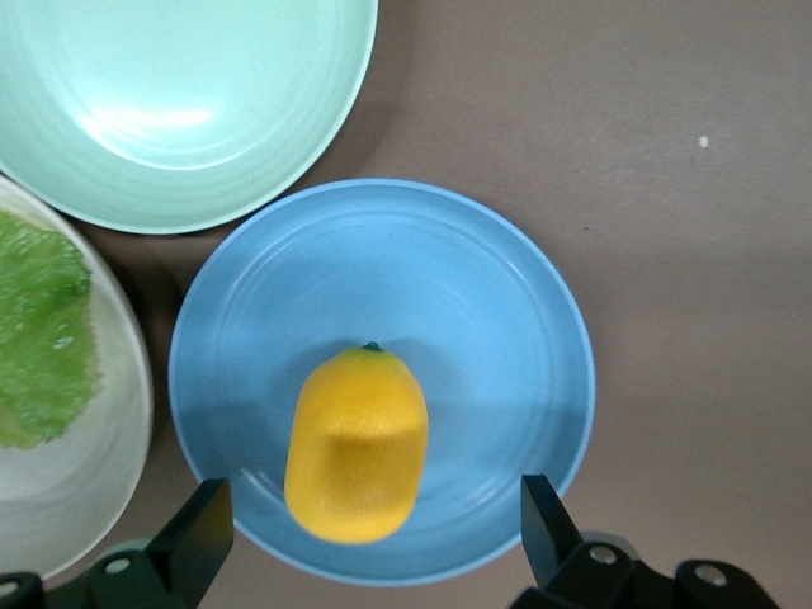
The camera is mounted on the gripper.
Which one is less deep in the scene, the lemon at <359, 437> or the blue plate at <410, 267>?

the lemon

